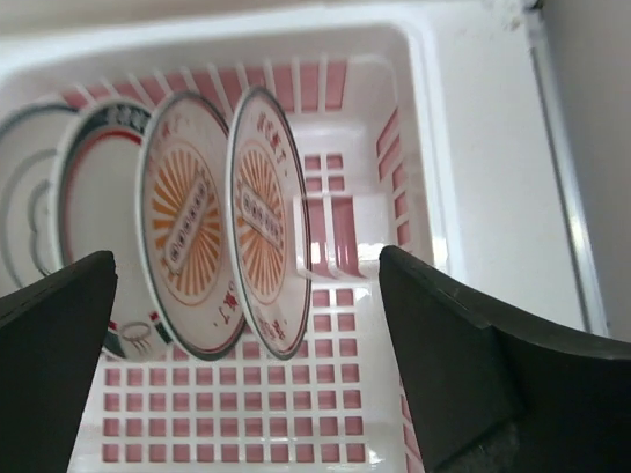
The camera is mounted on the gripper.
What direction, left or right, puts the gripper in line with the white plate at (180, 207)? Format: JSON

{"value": "left"}

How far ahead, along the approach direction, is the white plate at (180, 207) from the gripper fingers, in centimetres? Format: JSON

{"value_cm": 10.5}

